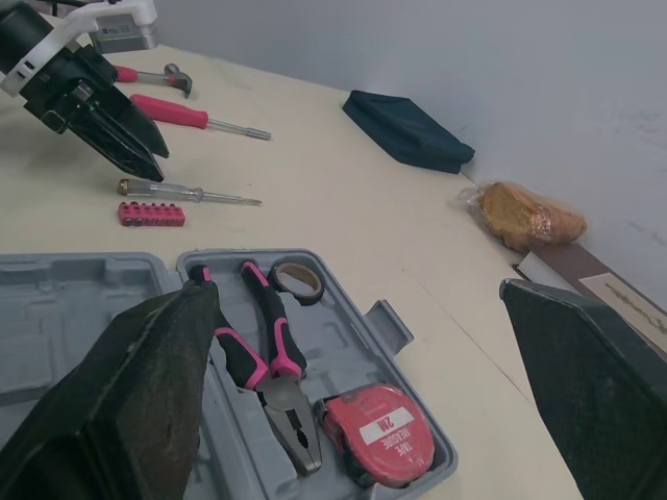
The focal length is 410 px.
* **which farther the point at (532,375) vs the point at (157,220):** The point at (157,220).
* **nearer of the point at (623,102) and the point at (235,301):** The point at (235,301).
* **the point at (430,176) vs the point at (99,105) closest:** The point at (99,105).
